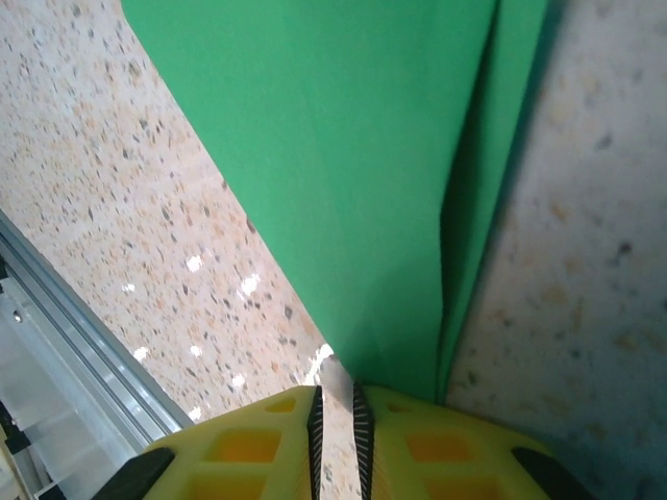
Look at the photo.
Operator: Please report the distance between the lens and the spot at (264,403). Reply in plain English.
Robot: The camera depth at the spot at (264,403) is 7.9 cm.
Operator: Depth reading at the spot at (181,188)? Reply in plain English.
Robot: Seen from the camera, the spot at (181,188) lies at a depth of 11.1 cm.
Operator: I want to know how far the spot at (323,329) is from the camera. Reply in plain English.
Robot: The range from the camera to the spot at (323,329) is 9.2 cm.
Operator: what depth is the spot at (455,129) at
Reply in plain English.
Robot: Relative to the camera, the spot at (455,129) sits at a depth of 5.8 cm.
